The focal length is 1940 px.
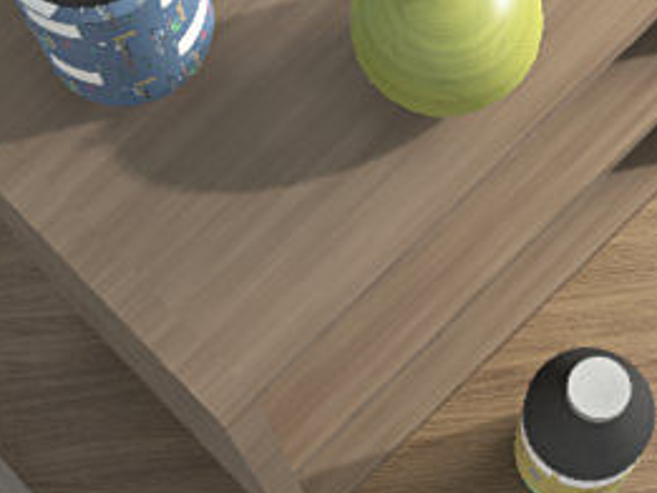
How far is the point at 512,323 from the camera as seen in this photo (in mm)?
1181

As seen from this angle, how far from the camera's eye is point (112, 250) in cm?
77.3

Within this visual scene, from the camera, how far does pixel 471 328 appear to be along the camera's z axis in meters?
1.181

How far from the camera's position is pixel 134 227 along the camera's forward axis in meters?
0.776

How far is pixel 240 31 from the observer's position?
31.28 inches
